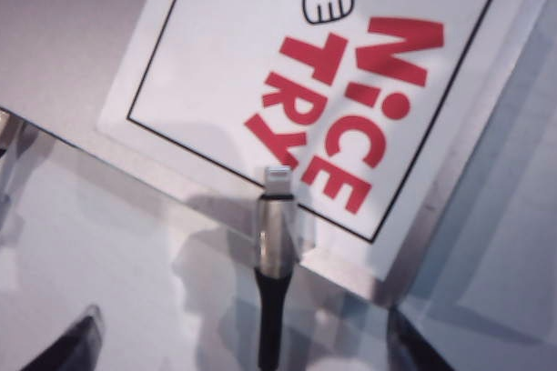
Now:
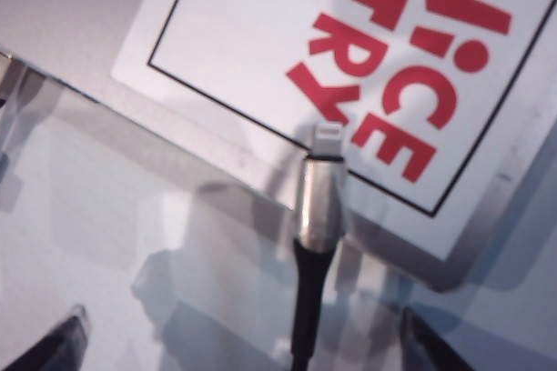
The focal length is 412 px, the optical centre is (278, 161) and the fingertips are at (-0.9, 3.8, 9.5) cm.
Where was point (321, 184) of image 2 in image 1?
[274, 219]
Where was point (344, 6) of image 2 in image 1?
[290, 66]
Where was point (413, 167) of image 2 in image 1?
[353, 201]
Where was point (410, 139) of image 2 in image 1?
[350, 177]
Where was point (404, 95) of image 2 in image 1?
[343, 139]
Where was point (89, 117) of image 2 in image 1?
[82, 162]
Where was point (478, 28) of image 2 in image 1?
[400, 82]
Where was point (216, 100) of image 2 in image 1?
[187, 148]
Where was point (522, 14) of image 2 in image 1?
[436, 69]
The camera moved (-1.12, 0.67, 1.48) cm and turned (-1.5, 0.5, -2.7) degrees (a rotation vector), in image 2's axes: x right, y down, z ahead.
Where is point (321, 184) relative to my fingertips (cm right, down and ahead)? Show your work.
In image 1: (274, 219)
Lens distortion: small
Corrected for the turn = (274, 219) rotated by (1.5, -0.5, 2.7) degrees = (268, 208)
Parallax in x = 268 − 321 = -53 px
Pixels from centre = 268 − 278 = -10 px
Depth = (focal length × move right − pixels from centre × move ahead) / parallax = (412 × (-1.12) − (-10) × 1.48) / (-53) = (-461.44 − (-14.8)) / (-53) = -446.64 / (-53) = 8.4 cm
Right of the camera = (x − centre x) × depth / focal length = (321 − 278) × 8.4 / 412 = 0.9 cm
Down from the camera = (y − centre y) × depth / focal length = (184 − 161) × 8.4 / 412 = 0.5 cm
From the fingertips = (right, down, depth) − fingertips = (0.9, 0.5, 8.4) − (-0.9, 3.8, 9.5) = (1.8, -3.3, -1.1) cm
Is that point where the fingertips would close? no
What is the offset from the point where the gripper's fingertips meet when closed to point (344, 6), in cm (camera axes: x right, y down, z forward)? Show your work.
In image 1: (290, 66)
Lens distortion: small
Corrected for the turn = (290, 66) rotated by (1.5, -0.5, 2.7) degrees = (291, 55)
Parallax in x = 291 − 344 = -53 px
Pixels from centre = 291 − 278 = 13 px
Depth = (focal length × move right − pixels from centre × move ahead) / parallax = (412 × (-1.12) − 13 × 1.48) / (-53) = (-461.44 − 19.24) / (-53) = -480.68 / (-53) = 9.1 cm
Right of the camera = (x − centre x) × depth / focal length = (344 − 278) × 9.1 / 412 = 1.5 cm
Down from the camera = (y − centre y) × depth / focal length = (6 − 161) × 9.1 / 412 = -3.4 cm
From the fingertips = (right, down, depth) − fingertips = (1.5, -3.4, 9.1) − (-0.9, 3.8, 9.5) = (2.4, -7.2, -0.4) cm
Is that point where the fingertips would close? no
